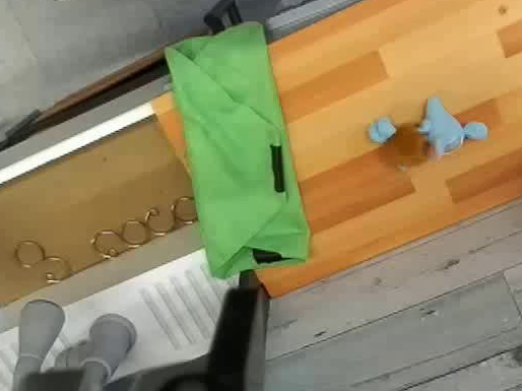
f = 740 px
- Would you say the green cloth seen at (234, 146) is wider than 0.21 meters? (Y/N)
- N
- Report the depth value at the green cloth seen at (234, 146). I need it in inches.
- About 28.5 inches
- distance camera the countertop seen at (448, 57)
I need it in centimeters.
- About 70.5 centimeters
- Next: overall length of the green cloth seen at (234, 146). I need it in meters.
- About 0.237 meters
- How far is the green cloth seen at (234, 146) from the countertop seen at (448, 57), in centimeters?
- About 22.2 centimeters
